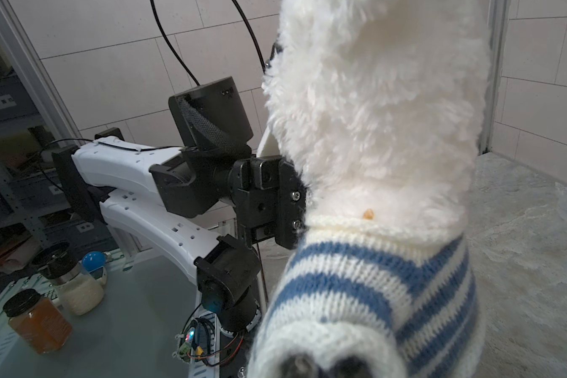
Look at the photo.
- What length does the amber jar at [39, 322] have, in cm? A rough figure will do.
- Around 11 cm
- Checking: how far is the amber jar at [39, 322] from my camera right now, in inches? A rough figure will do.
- Around 19 in
